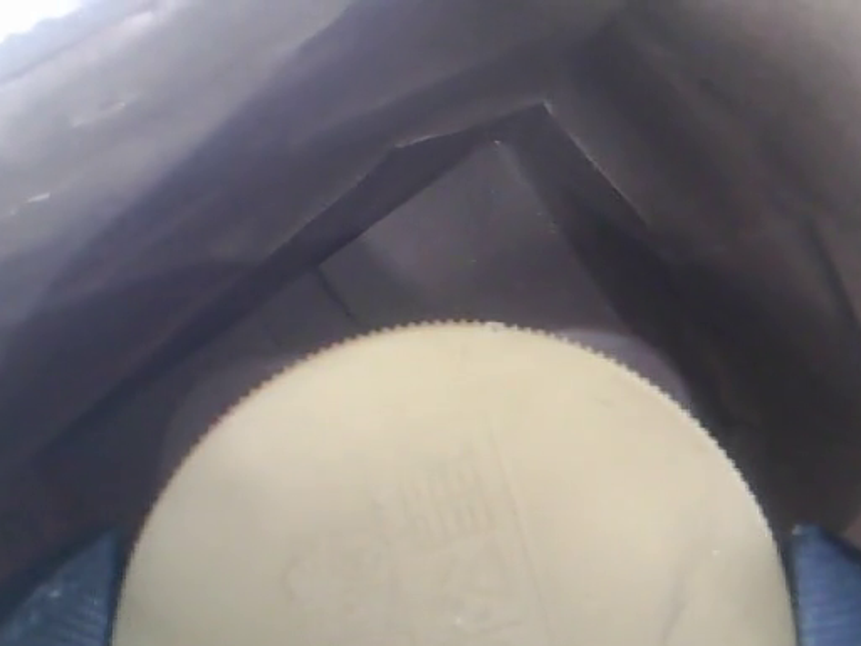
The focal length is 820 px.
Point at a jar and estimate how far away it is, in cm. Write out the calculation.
Position in the image: (450, 571)
Edges: (130, 563), (781, 563)
Apparent span = 781 - 130 = 651 px
Real span ≈ 7.2 cm
Distance = focal length × real span / apparent span = 820 × 7.2 / 651 = 9.1 cm
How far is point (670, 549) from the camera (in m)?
0.093
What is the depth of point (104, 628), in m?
0.090
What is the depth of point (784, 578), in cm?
9.7
